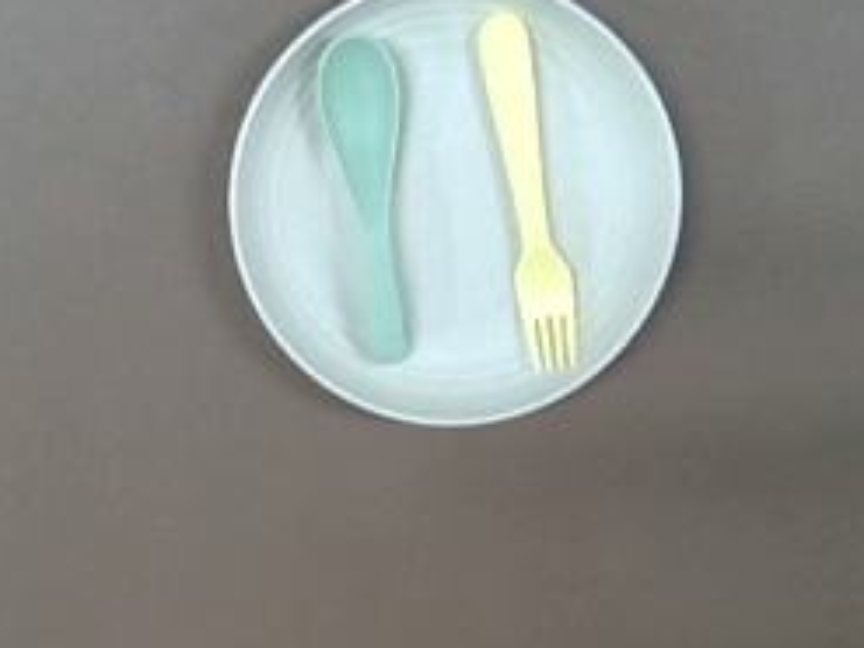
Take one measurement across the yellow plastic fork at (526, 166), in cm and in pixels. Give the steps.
Physical size ≈ 16.2 cm
Opposite edges: (503, 11), (557, 368)
Apparent size = √((557 - 503)² + (368 - 11)²) = 361 px
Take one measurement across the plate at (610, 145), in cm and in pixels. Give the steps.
Physical size ≈ 20.4 cm
Opposite edges: (229, 199), (680, 199)
Apparent size = 680 - 229 = 451 px
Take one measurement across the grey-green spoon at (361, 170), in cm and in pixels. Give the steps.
Physical size ≈ 14.4 cm
Opposite edges: (358, 39), (367, 358)
Apparent size = √((367 - 358)² + (358 - 39)²) = 319 px
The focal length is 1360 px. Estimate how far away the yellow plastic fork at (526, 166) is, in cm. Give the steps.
Depth = focal length · physical size / apparent size = 1360 · 16.2 / 361 = 61.0 cm
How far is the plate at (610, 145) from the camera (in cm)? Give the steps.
Depth = focal length · physical size / apparent size = 1360 · 20.4 / 451 = 61.5 cm
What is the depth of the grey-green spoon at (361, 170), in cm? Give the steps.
Depth = focal length · physical size / apparent size = 1360 · 14.4 / 319 = 61.4 cm
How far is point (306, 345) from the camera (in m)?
0.63
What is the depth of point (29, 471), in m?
0.65
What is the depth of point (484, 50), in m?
0.60
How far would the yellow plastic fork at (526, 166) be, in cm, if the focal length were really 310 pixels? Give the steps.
Depth = focal length · physical size / apparent size = 310 · 16.2 / 361 = 13.9 cm
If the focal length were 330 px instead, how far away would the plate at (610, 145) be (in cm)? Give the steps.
Depth = focal length · physical size / apparent size = 330 · 20.4 / 451 = 14.9 cm
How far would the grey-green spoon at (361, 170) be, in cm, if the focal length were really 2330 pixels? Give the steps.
Depth = focal length · physical size / apparent size = 2330 · 14.4 / 319 = 105.2 cm
